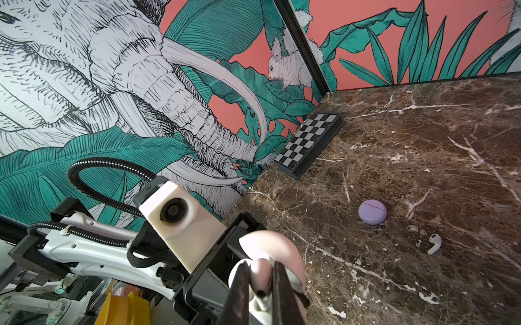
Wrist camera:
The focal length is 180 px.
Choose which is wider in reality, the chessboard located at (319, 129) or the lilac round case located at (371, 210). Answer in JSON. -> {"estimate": "chessboard"}
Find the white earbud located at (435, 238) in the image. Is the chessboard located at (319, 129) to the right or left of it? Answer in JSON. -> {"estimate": "left"}
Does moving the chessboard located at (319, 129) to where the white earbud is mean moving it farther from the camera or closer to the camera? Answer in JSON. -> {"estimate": "closer"}
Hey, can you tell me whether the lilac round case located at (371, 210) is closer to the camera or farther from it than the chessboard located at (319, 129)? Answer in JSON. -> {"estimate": "closer"}
